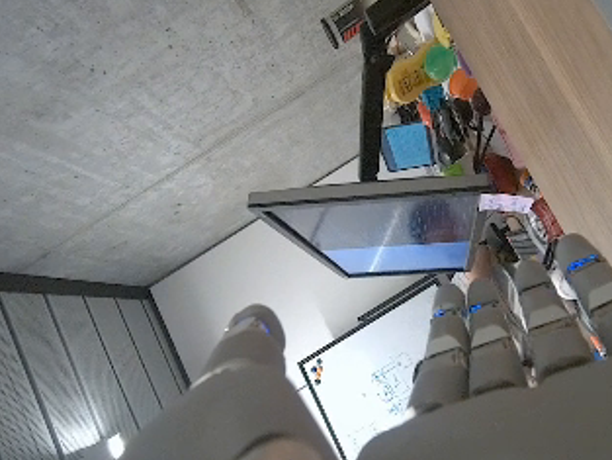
Operator: Let me know the depth of the point at (x=130, y=345).
Robot: Approx. 239 cm
Operator: Let me know the depth of the point at (x=218, y=186).
Robot: Approx. 216 cm
Operator: Let me know the depth of the point at (x=558, y=130).
Robot: Approx. 38 cm
Operator: Let me know the depth of the point at (x=526, y=57).
Robot: Approx. 38 cm
